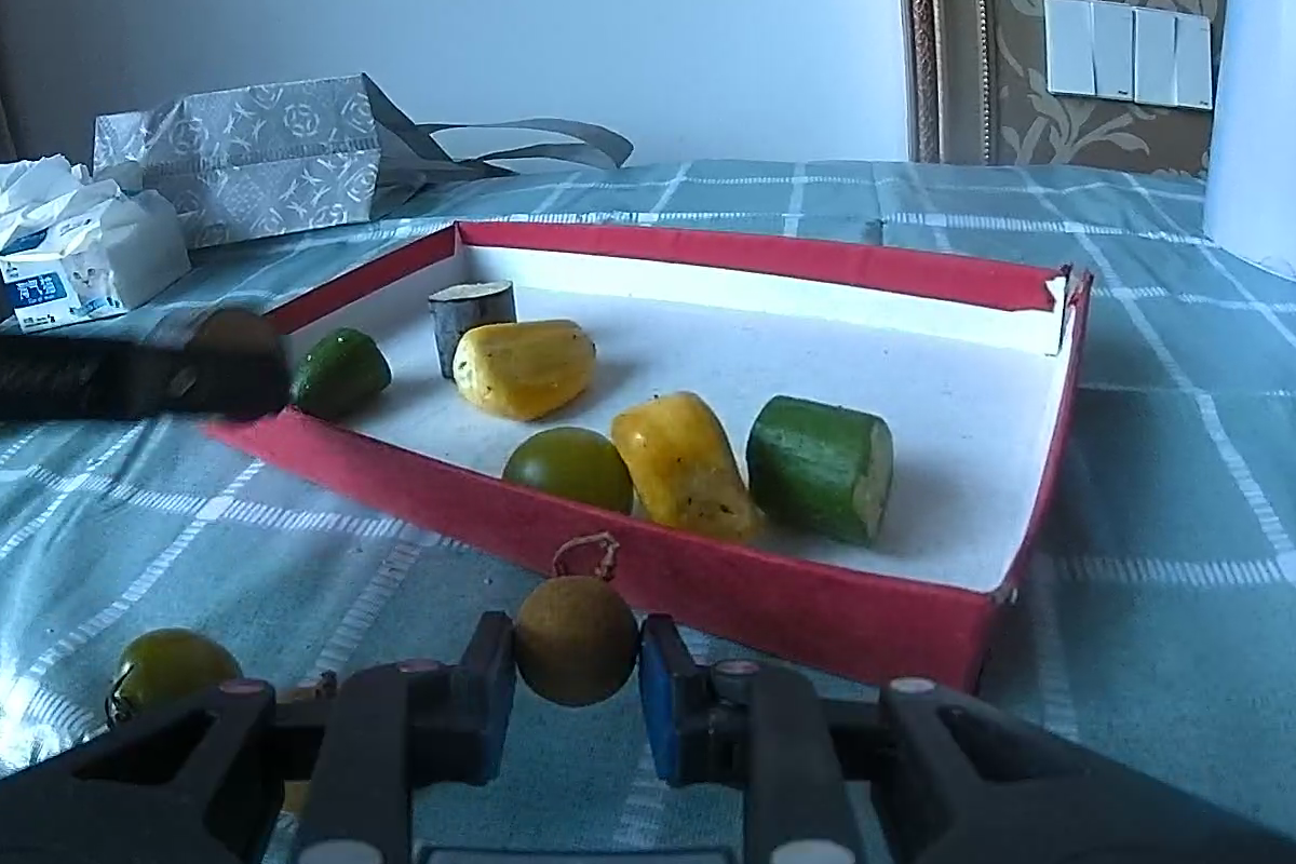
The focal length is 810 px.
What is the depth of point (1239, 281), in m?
0.330
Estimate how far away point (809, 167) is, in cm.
58.6
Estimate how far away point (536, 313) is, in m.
0.383
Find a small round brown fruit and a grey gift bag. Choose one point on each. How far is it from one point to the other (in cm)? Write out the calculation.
Small round brown fruit: pixel (578, 636), depth ≈ 12.4 cm
Grey gift bag: pixel (266, 159), depth ≈ 58.5 cm
Offset in the image plane ≈ 35.3 cm
Depth offset = 58.5 - 12.4 = 46.1 cm
Straight-line distance = √(offset in the image plane² + depth offset²) = √(35.3² + 46.1²) = 58.1 cm
